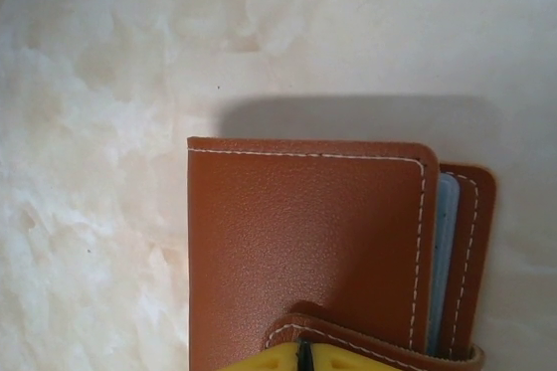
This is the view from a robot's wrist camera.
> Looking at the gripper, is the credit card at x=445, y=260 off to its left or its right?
Right.
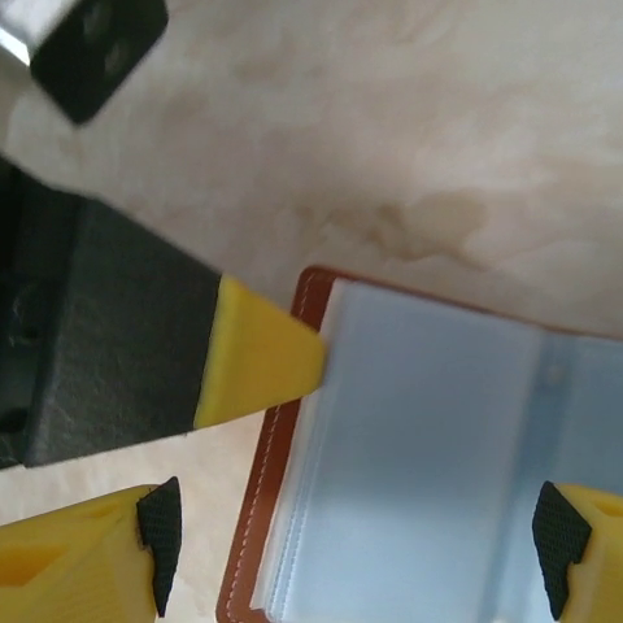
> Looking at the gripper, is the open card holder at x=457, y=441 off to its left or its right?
Right.
